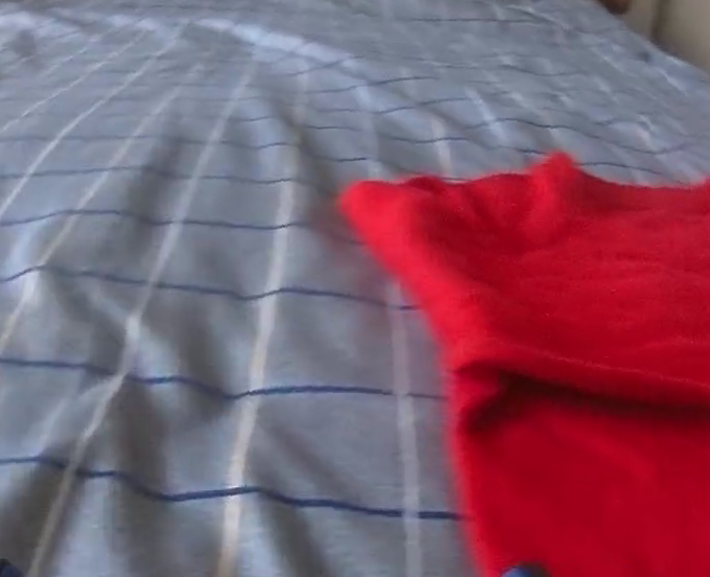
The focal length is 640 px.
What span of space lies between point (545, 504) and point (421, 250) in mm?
110

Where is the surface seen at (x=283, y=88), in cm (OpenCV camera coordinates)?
(-5.3, -16.3, 50.4)

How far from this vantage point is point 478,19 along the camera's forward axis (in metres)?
0.97

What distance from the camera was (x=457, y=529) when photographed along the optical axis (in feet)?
0.53

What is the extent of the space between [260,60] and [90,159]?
293 millimetres

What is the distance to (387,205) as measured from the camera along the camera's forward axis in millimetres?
275

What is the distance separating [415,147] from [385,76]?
169 millimetres

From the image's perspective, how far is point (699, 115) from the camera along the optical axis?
66.5cm

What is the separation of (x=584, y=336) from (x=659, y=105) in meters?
0.56

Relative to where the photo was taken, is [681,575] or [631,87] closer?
[681,575]

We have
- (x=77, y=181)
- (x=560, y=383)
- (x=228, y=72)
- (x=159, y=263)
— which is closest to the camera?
(x=560, y=383)

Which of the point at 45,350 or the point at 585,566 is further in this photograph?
the point at 45,350

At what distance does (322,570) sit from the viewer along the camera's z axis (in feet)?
0.48

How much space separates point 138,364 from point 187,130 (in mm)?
228

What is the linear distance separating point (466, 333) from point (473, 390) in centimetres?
1.7

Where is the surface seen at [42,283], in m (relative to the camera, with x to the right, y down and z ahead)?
(-0.122, -0.005, 0.234)

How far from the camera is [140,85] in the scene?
1.609 ft

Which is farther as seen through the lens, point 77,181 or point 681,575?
point 77,181

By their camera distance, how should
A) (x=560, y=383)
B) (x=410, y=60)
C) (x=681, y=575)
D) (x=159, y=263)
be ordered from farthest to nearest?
(x=410, y=60) → (x=159, y=263) → (x=560, y=383) → (x=681, y=575)

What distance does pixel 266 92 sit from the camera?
1.599ft

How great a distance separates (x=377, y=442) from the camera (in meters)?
0.19

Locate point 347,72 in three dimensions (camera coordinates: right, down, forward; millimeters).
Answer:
(-2, -189, 544)

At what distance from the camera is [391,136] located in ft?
1.39
